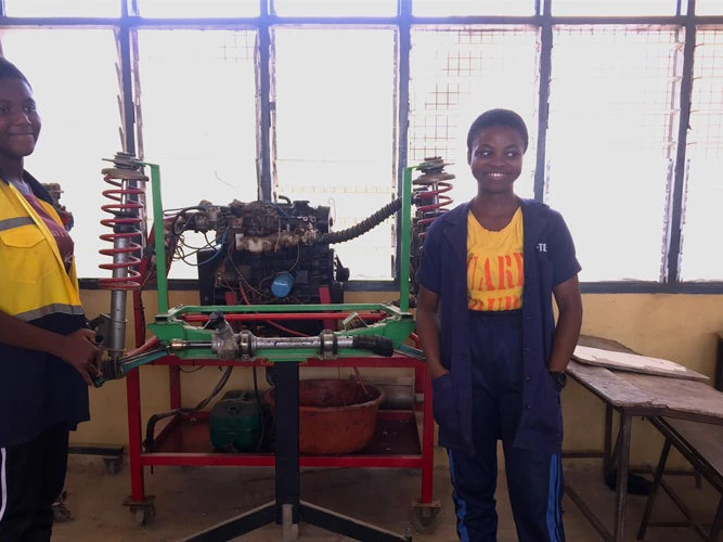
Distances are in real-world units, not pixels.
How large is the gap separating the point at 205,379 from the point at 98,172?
134 centimetres

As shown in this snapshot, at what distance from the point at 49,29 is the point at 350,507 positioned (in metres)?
3.07

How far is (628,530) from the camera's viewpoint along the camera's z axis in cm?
258

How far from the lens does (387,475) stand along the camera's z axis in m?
3.06

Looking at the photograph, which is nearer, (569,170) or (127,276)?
(127,276)

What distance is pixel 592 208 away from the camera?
3.11 m

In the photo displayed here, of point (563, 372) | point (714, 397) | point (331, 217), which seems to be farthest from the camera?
point (331, 217)

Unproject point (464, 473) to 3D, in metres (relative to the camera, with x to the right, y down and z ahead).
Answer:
(0.35, 0.68, 1.83)

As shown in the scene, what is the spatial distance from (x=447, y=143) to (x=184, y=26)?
5.23 ft

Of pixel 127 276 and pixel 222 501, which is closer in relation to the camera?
pixel 127 276

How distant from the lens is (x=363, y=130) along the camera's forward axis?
10.1 ft

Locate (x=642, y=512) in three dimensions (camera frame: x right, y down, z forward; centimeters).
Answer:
(139, 120, 274)

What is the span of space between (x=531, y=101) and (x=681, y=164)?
2.92 feet

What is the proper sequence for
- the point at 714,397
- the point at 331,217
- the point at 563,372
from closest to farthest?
the point at 563,372
the point at 714,397
the point at 331,217

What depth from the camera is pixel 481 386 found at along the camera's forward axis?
5.76 feet

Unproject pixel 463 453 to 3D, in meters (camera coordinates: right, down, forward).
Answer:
(0.33, 0.60, 1.79)

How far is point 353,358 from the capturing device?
2.50 m

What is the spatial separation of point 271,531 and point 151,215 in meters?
1.81

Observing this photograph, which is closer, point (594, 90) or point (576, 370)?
point (576, 370)

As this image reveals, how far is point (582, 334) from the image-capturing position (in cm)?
310

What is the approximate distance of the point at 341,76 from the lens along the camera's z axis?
9.96 feet

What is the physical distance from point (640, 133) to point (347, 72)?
166 cm

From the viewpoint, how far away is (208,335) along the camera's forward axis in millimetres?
1884
